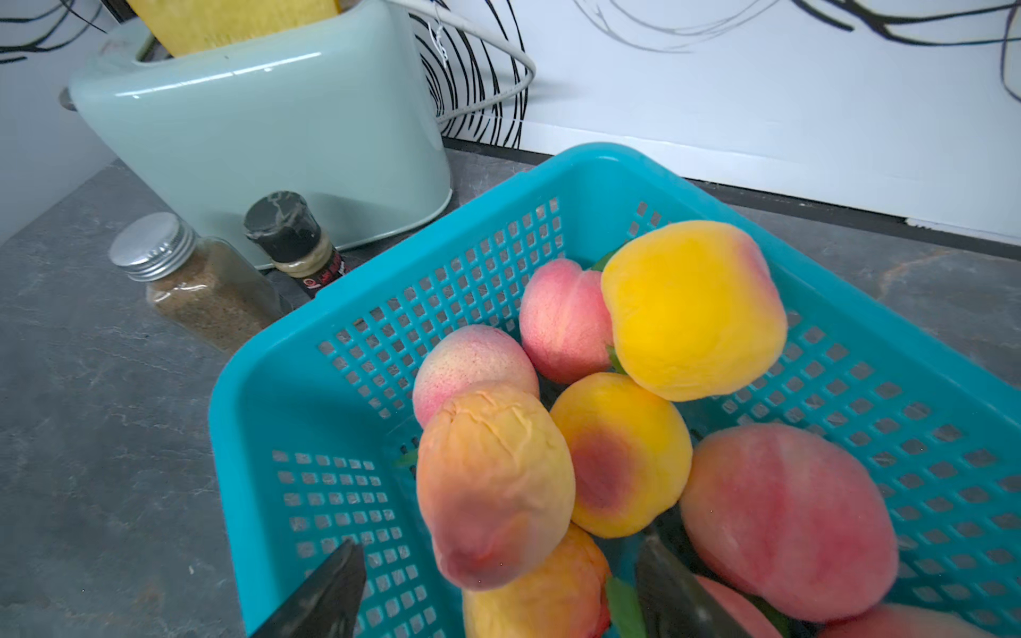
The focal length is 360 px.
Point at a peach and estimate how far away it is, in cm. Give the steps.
Location: (785, 514)
Edge pixels: (752, 593), (833, 444)
Size in pixels = sqrt((833 - 752)**2 + (593 - 444)**2) = 170 px
Real size ~ 7.1 cm
Depth = focal length * real size / size in pixels = 360 * 7.1 / 170 = 15.0 cm
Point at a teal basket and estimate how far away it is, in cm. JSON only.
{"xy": [314, 426], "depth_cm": 20.0}
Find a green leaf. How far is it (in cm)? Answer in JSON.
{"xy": [622, 596], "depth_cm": 15.3}
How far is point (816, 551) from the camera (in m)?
0.14
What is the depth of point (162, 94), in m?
0.22
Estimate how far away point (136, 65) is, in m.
0.23
